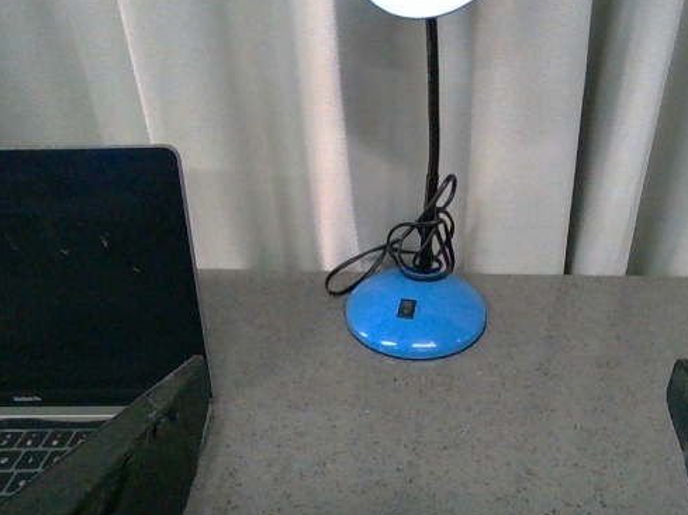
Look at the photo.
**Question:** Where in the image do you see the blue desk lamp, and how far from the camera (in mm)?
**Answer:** (417, 311), 522 millimetres

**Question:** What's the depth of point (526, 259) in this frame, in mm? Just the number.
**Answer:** 615

